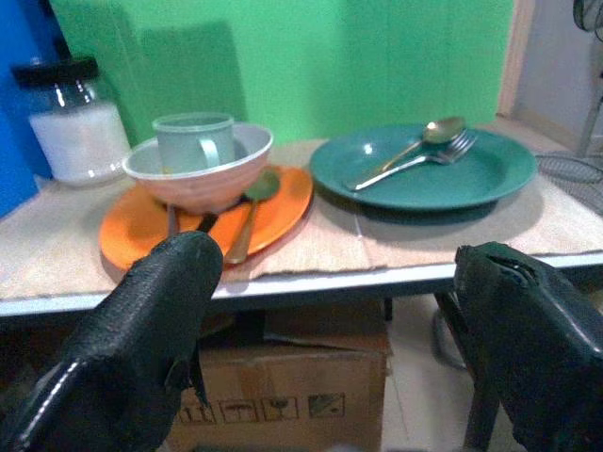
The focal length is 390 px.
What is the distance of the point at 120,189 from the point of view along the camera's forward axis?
0.501 meters

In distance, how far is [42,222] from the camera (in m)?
0.431

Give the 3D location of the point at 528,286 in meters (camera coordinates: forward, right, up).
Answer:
(0.073, 0.042, -0.011)

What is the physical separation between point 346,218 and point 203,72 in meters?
0.315

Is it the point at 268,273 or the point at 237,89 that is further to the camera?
the point at 237,89

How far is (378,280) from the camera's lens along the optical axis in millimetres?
297

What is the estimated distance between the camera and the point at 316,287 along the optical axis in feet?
0.972

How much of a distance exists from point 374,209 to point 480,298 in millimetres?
298

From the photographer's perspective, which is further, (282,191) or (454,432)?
(454,432)

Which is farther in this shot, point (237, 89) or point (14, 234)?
point (237, 89)

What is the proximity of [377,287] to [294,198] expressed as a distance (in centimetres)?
14.5

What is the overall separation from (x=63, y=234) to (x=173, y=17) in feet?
1.001

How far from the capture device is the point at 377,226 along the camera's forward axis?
35.8cm

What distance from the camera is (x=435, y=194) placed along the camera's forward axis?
39.0 centimetres

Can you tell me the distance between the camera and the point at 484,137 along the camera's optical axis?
449mm

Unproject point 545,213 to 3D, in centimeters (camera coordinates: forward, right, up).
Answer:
(35.3, 22.1, 1.2)

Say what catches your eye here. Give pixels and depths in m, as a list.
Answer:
- table (311, 250): 0.334 m

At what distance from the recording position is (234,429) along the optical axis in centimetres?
55.9
